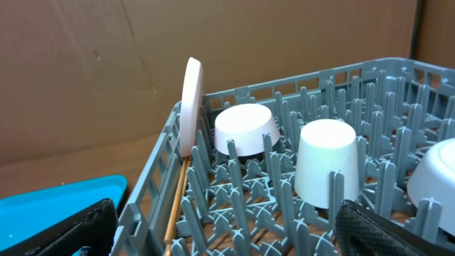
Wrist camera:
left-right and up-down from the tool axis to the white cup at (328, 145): 105 mm to the right, then 44 mm down.
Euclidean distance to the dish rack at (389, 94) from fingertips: 442 mm.
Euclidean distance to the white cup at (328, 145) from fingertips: 178 mm.
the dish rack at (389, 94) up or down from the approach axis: Down.
